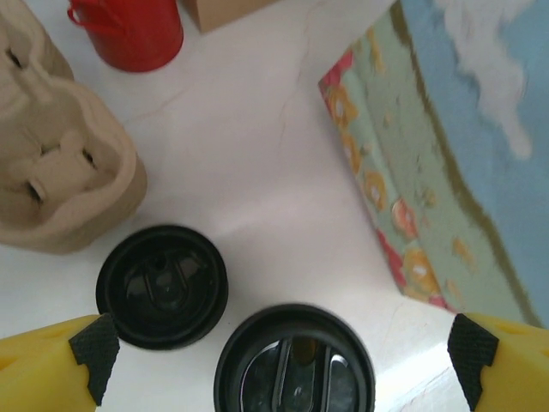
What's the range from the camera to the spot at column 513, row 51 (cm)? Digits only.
13.3
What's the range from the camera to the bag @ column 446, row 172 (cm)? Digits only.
18.9
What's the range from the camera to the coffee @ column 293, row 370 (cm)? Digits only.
17.8
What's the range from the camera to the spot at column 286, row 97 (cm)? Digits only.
34.7
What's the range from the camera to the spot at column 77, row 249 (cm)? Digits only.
24.9
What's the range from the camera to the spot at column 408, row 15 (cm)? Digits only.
17.4
